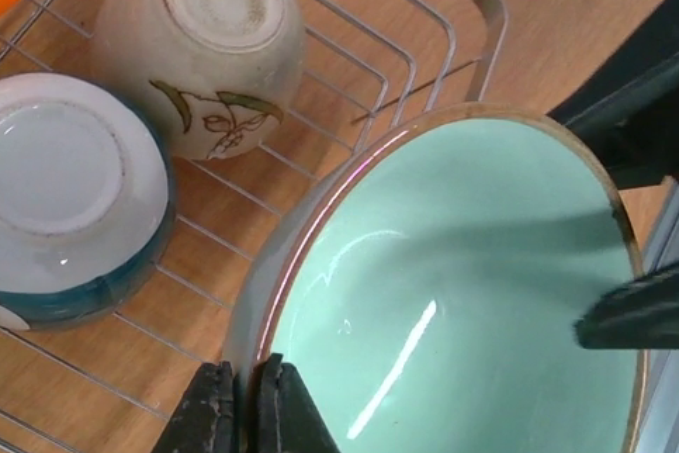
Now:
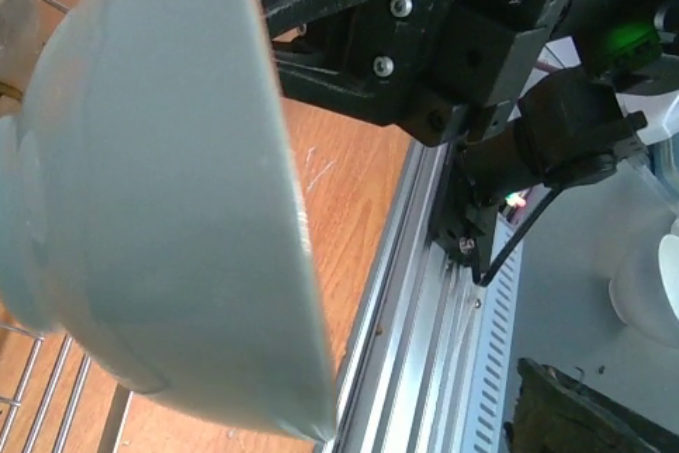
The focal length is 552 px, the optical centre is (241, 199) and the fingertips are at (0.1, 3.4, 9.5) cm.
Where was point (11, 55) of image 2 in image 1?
[279, 80]
